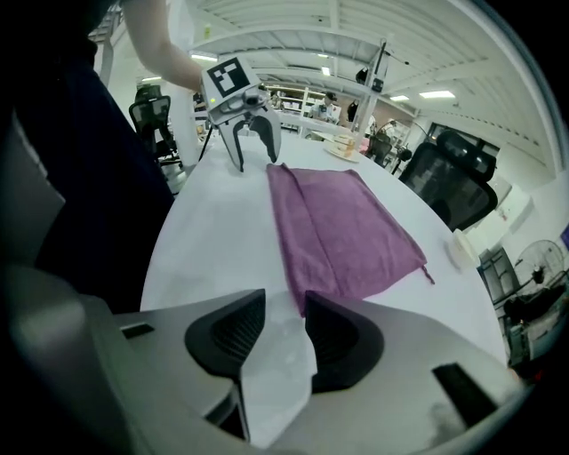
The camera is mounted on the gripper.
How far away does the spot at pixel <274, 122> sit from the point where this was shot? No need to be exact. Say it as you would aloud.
two hundred twenty millimetres

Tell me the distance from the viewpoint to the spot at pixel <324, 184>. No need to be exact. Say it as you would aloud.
two hundred seventy-one millimetres

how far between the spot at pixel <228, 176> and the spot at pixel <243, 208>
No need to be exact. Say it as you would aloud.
one hundred six millimetres

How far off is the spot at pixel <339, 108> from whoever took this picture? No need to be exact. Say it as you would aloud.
three thousand six hundred ninety-six millimetres

